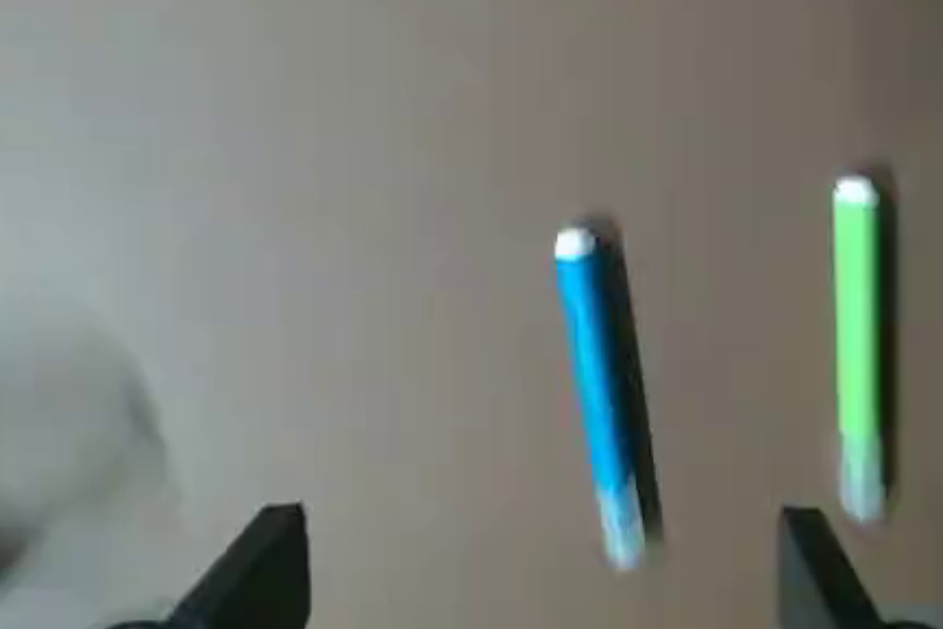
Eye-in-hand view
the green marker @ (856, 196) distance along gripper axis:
141 mm
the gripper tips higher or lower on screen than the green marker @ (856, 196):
lower
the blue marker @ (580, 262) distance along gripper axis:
138 mm
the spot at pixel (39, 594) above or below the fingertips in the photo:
below
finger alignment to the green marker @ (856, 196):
right: 98 mm; up: 48 mm
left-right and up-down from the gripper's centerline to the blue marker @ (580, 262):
right: 3 mm; up: 26 mm
